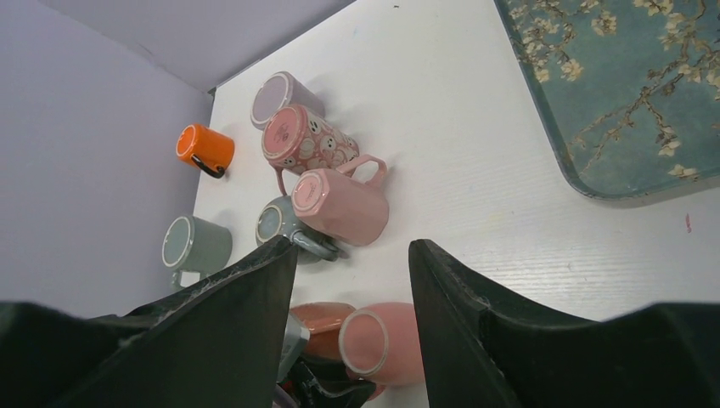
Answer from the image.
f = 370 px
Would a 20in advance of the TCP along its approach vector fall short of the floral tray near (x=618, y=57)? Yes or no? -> no
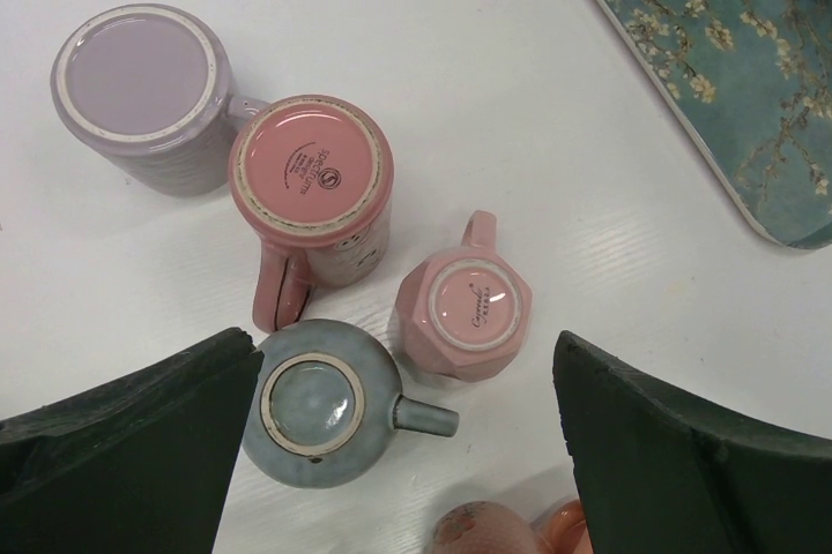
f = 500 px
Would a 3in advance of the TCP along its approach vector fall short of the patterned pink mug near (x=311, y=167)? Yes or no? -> yes
